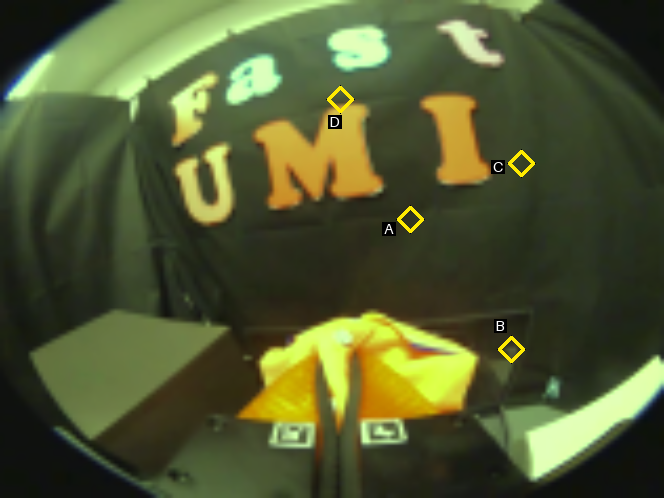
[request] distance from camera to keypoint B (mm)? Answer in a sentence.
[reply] The camera sees keypoint B at a depth of 758 millimeters.
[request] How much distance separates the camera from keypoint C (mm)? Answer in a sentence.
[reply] The distance between the camera and keypoint C comes out to 591 millimeters.
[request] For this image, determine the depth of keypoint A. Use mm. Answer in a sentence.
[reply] The estimated depth of keypoint A from the camera is 747 millimeters.
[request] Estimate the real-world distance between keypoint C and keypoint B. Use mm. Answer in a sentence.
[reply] The direct distance between keypoint C and keypoint B works out to 813 millimeters.
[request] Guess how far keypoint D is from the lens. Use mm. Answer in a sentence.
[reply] Keypoint D appears at a camera distance of 688 millimeters.
